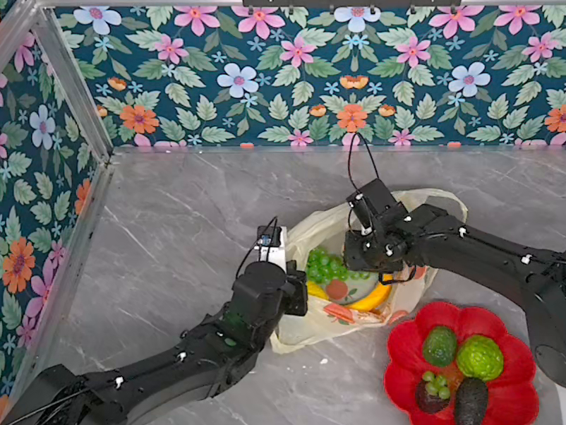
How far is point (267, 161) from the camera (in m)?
1.211
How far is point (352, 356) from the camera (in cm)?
91.7
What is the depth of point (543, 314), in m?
0.521
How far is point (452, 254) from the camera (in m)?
0.649
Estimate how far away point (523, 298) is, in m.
0.538
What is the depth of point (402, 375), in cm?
87.4
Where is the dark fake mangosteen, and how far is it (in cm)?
(432, 392), 82.0 cm
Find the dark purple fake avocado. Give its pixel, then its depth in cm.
(470, 394), 82.8 cm
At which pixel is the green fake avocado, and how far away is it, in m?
(439, 344), 0.875 m
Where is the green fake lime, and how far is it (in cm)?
(479, 356), 84.7 cm
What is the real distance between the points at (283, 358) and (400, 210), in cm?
35.7
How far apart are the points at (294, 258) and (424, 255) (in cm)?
27.2
